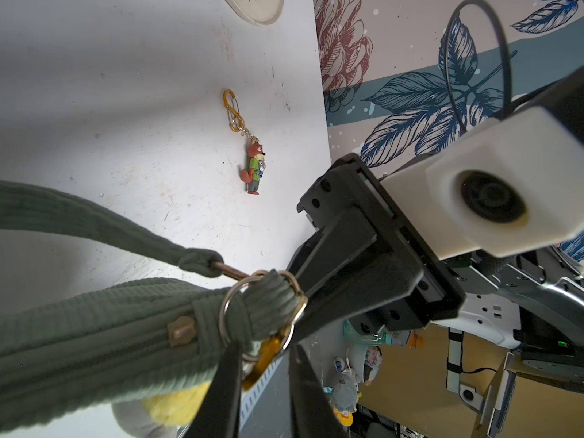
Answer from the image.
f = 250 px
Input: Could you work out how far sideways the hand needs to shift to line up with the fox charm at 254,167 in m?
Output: Left: 0.020 meters.
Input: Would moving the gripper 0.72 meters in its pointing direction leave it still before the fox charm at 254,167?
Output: No.
